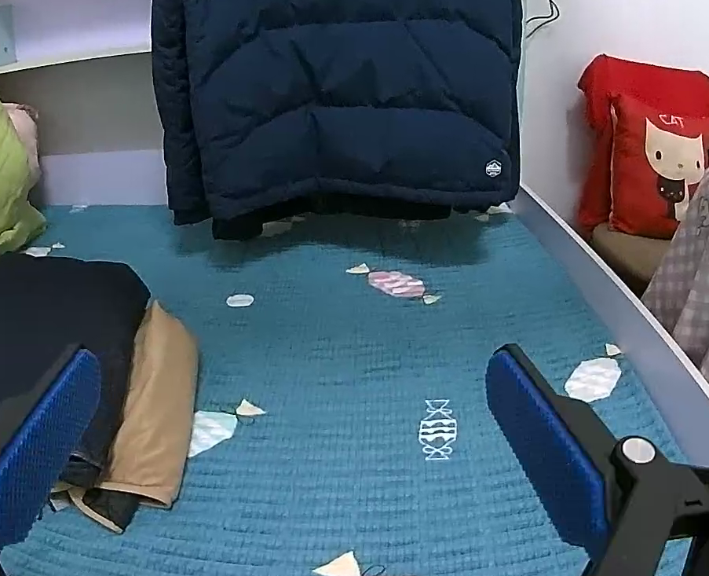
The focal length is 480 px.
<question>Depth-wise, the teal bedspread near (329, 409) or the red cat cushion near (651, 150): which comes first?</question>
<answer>That would be the teal bedspread.</answer>
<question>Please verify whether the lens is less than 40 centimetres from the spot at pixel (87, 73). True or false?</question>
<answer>false</answer>
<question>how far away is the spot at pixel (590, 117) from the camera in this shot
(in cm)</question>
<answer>Approximately 101.8 centimetres.</answer>
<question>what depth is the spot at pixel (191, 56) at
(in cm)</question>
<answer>Approximately 60.8 centimetres.</answer>
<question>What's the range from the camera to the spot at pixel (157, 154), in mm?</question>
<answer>Looks like 1056 millimetres.</answer>
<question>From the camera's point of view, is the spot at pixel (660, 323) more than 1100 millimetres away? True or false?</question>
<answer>false</answer>
